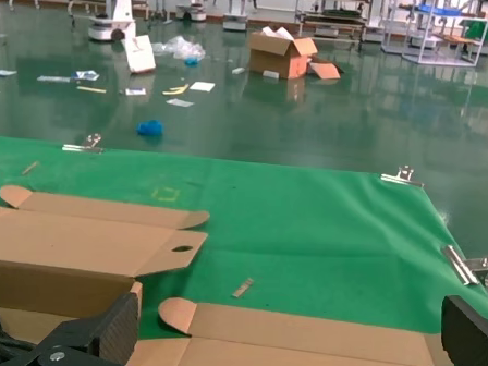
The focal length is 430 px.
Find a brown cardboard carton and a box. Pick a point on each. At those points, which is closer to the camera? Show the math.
Brown cardboard carton: at (236, 343), depth ≈ 40.5 cm
Box: at (278, 55), depth ≈ 429.2 cm
Comparison: 40.5 < 429.2
Closer: brown cardboard carton
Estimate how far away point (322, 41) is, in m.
6.288
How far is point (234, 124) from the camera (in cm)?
310.6
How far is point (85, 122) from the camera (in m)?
2.881
